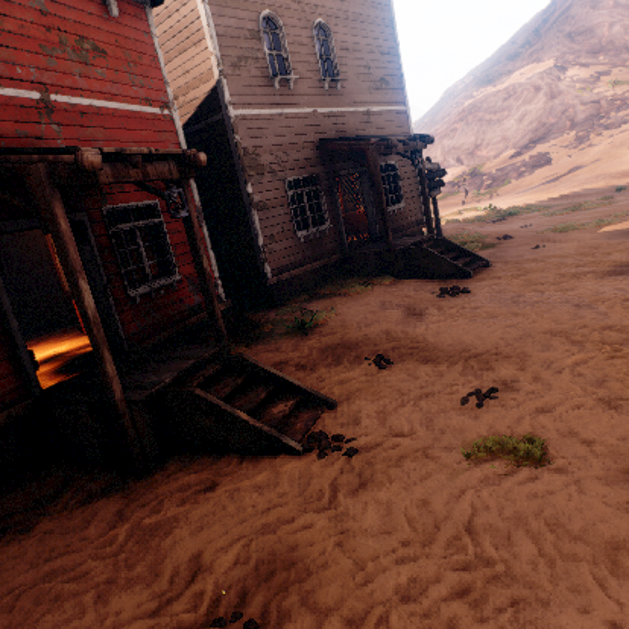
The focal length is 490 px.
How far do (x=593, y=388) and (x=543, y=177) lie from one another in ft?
121

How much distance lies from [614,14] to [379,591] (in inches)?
2726

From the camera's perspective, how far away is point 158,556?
4.20 m

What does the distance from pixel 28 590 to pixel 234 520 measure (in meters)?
1.81

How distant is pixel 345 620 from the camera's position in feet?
10.5

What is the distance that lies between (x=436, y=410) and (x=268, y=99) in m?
9.53

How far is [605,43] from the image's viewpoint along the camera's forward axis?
173ft

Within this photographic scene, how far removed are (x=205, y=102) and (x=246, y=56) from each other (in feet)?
4.84

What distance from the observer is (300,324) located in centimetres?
883

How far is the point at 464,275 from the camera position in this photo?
487 inches

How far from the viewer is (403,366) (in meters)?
7.32

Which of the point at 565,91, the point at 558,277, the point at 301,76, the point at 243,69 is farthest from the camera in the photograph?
the point at 565,91

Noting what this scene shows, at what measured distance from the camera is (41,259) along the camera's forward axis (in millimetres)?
12326

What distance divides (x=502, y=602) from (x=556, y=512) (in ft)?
3.20

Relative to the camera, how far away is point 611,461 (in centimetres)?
421

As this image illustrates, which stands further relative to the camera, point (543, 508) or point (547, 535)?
point (543, 508)

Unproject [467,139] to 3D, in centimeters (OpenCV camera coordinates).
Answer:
(1680, -1932, 5386)

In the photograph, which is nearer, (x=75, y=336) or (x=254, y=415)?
(x=254, y=415)

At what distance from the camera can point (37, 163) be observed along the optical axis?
4833 mm

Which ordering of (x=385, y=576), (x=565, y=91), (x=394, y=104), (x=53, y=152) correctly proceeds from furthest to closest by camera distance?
1. (x=565, y=91)
2. (x=394, y=104)
3. (x=53, y=152)
4. (x=385, y=576)

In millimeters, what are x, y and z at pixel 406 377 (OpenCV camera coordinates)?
(1310, 899, 6952)

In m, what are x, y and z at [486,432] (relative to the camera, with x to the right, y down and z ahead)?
(1.79, 1.22, 5.07)
